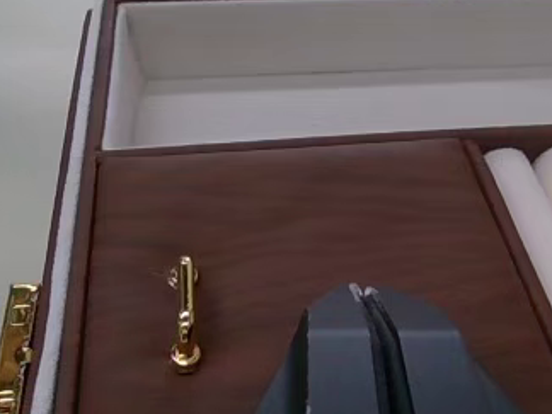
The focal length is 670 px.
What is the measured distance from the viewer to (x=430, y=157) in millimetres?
139

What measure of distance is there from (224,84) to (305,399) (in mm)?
135

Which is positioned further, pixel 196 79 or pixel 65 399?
pixel 196 79

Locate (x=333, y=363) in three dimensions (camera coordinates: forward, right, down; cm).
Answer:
(7.4, 0.6, 1.8)

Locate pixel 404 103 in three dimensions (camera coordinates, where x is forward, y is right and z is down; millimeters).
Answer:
(188, 36, -29)

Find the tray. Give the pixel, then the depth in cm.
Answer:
(261, 227), 12.7 cm

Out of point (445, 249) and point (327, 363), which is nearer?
point (327, 363)

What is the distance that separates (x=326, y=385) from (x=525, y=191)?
0.277 feet

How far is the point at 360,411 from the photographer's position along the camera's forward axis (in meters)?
0.065

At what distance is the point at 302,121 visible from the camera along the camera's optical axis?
18.2 centimetres

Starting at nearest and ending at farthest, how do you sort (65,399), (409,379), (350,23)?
(409,379)
(65,399)
(350,23)

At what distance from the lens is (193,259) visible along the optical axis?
0.121 metres

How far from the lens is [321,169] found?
13.6 centimetres

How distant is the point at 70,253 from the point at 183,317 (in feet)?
0.089

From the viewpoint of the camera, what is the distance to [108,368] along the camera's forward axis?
4.11 inches

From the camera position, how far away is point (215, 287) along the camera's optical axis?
0.116 m

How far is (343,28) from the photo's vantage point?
185mm
